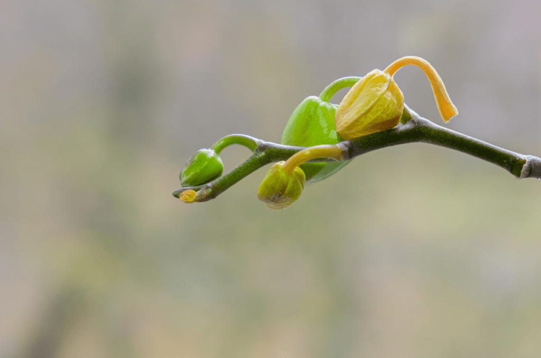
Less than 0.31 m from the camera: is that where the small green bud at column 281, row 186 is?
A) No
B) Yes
B
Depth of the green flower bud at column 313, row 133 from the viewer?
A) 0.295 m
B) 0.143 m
B
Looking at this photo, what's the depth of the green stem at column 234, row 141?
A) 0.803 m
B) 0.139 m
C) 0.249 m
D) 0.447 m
B
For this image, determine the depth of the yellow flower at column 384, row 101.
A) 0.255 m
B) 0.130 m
B
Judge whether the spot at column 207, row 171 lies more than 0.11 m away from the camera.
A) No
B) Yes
B
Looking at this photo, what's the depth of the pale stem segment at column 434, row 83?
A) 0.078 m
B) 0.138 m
B
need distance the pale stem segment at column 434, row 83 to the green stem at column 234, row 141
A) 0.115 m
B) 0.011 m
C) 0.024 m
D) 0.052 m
D
